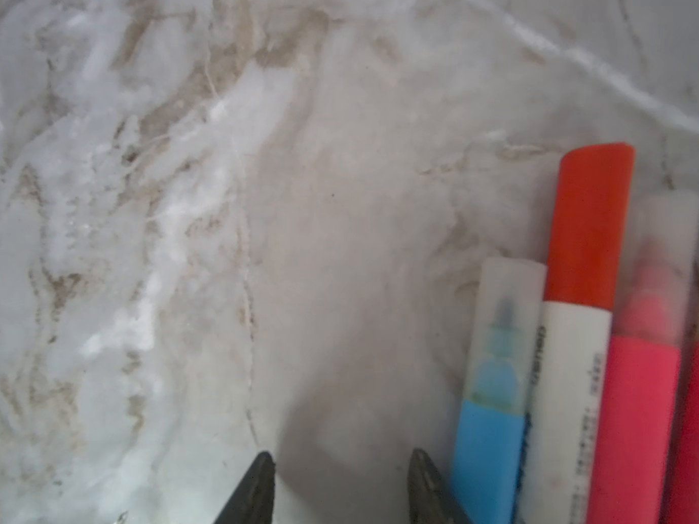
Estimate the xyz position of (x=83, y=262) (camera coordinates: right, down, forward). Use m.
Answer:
(-0.088, 0.000, 0.111)

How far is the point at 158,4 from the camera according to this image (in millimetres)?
119

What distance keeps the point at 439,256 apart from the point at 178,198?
0.279 ft

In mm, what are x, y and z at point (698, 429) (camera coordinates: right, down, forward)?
(87, 39, 86)

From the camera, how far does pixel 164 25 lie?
0.387 feet

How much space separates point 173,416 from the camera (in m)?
0.103

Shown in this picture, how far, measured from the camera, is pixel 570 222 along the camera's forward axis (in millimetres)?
88

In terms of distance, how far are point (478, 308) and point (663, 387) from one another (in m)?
0.044

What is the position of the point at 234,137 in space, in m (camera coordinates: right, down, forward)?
(-0.037, -0.038, 0.112)

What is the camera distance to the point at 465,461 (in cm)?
8.6

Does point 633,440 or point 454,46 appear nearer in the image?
point 633,440

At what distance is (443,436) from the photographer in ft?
0.318

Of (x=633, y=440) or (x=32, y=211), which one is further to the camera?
(x=32, y=211)

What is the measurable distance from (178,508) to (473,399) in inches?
3.63

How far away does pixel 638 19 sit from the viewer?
4.17 inches

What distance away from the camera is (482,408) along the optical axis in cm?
8.6

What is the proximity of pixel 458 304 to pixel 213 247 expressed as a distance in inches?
3.05

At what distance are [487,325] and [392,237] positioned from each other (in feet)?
0.115

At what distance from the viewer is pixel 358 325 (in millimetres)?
102

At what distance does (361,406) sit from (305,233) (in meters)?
0.051
